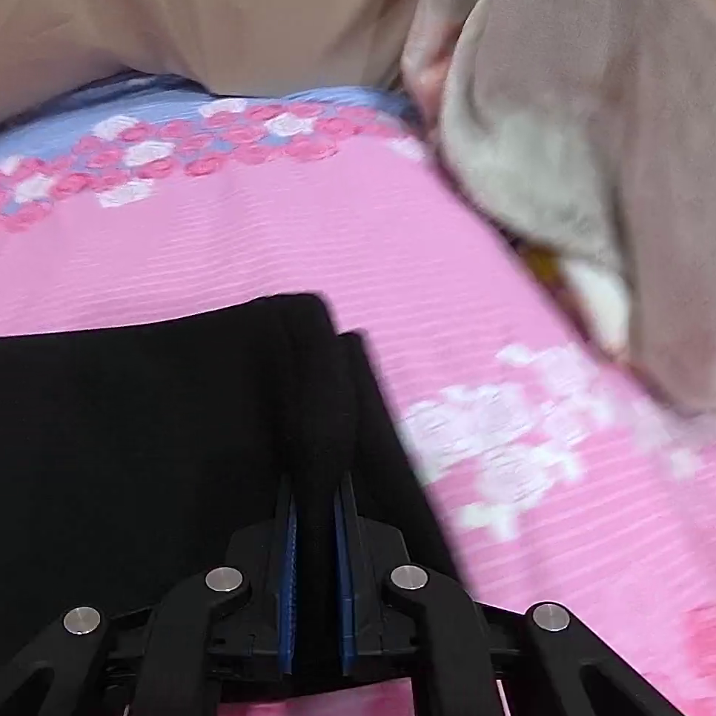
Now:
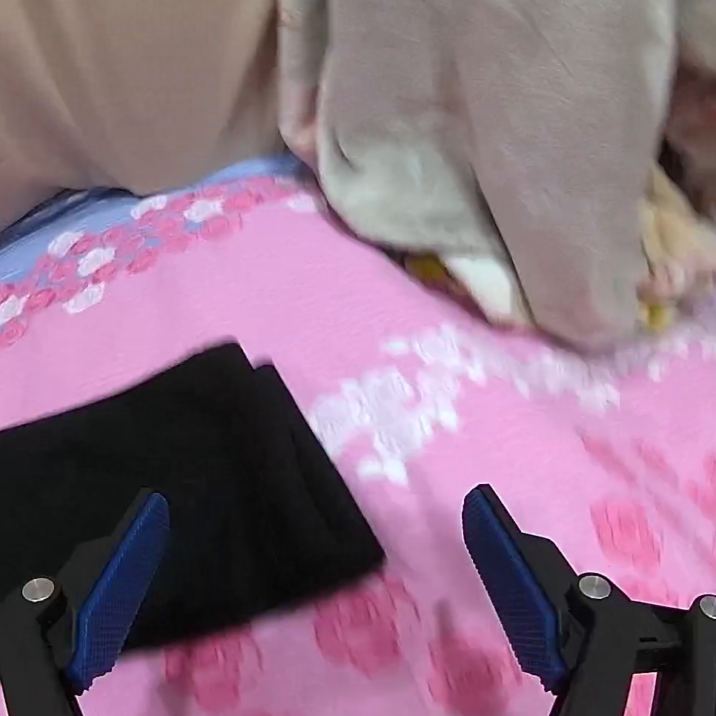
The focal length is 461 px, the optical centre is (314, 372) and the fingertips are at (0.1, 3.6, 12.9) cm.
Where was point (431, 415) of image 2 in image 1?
[549, 459]
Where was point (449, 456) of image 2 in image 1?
[567, 519]
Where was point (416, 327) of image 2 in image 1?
[538, 338]
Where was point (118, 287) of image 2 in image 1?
[170, 189]
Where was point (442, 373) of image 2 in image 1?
[566, 407]
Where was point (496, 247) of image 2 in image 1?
[622, 266]
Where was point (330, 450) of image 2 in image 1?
[422, 472]
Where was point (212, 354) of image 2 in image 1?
[286, 304]
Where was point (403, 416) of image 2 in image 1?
[517, 451]
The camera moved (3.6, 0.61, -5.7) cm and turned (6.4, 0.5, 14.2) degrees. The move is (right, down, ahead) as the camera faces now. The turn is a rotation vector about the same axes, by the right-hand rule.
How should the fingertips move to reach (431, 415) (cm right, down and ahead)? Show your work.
Same point in image 1: (549, 459)
Lens distortion: too large to triangulate
Depth by eye ≈ 19.8 cm
Right of the camera ≈ 5.2 cm
Down from the camera ≈ 1.9 cm
Offset = (right, down, depth) - fingertips = (5.2, 1.9, 19.8) - (0.1, 3.6, 12.9) = (5.1, -1.7, 6.9) cm
If I closed now, would that point be between the fingertips? no
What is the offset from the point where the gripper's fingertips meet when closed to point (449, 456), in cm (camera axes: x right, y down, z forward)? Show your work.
Same point in image 1: (567, 519)
Lens distortion: too large to triangulate
Depth by eye ≈ 18.1 cm
Right of the camera ≈ 5.6 cm
Down from the camera ≈ 3.4 cm
Offset = (right, down, depth) - fingertips = (5.6, 3.4, 18.1) - (0.1, 3.6, 12.9) = (5.5, -0.2, 5.2) cm
If I closed now, would that point be between the fingertips? no
